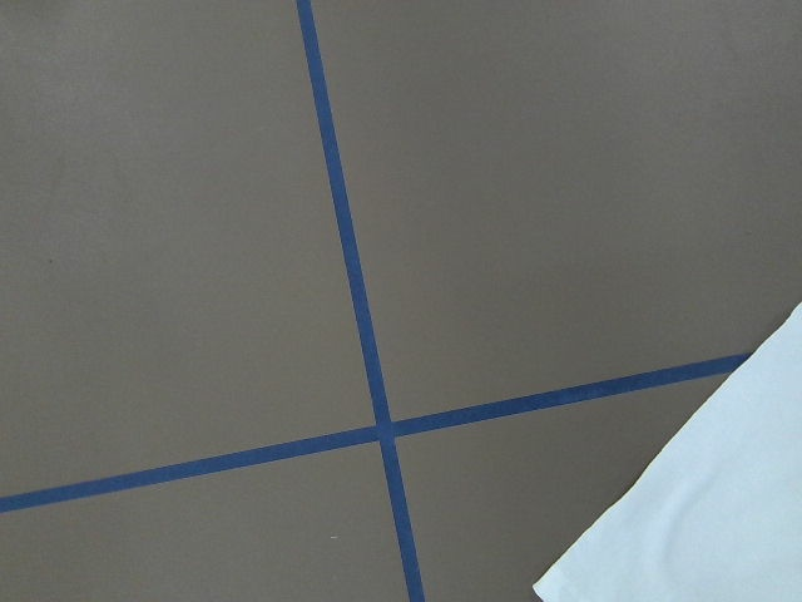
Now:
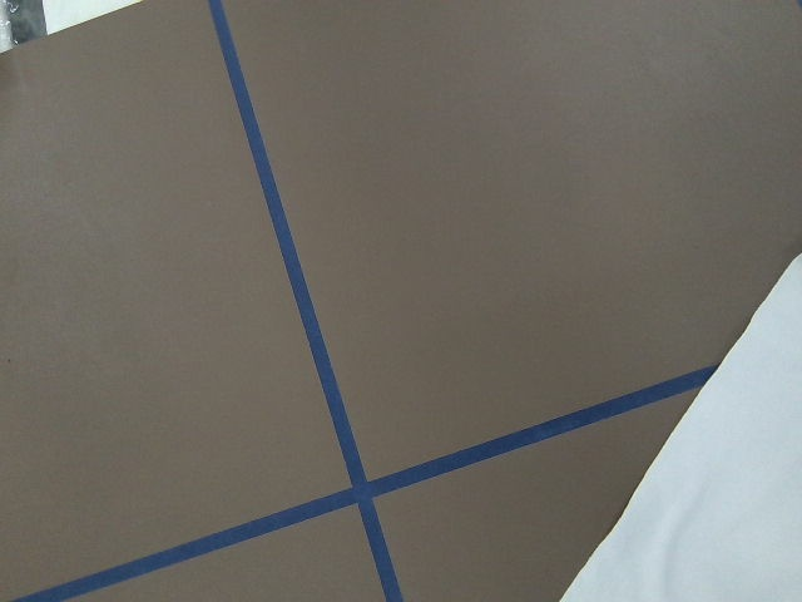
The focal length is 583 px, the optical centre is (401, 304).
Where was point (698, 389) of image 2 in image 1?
[727, 375]
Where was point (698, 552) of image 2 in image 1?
[702, 528]
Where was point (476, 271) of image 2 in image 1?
[524, 230]
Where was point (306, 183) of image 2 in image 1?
[363, 118]
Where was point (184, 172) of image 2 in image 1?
[240, 91]
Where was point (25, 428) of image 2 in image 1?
[62, 329]
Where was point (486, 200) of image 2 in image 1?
[544, 158]
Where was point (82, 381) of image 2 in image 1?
[120, 290]
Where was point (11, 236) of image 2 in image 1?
[59, 135]
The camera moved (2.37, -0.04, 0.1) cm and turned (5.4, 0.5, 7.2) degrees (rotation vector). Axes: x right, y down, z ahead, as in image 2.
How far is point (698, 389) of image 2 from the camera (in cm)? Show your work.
In image 1: (727, 375)
Lens distortion: small
Without the rotation = (727, 375) rotated by (-5.4, -0.5, -7.2) degrees = (734, 389)
Shift in x = 734 - 698 = 36 px
Pixels from centre = 734 - 401 = 333 px
Depth = (focal length * move right - pixels from centre * move ahead) / shift = (583 * 2.37 - 333 * 0.1) / 36 = (1381.71 - 33.3) / 36 = 1348.41 / 36 = 37.5 cm
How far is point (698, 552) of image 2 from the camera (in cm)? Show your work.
In image 1: (702, 528)
Lens distortion: small
Without the rotation = (702, 528) rotated by (-5.4, -0.5, -7.2) degrees = (737, 551)
Shift in x = 737 - 698 = 39 px
Pixels from centre = 737 - 401 = 336 px
Depth = (focal length * move right - pixels from centre * move ahead) / shift = (583 * 2.37 - 336 * 0.1) / 39 = (1381.71 - 33.6) / 39 = 1348.11 / 39 = 34.6 cm
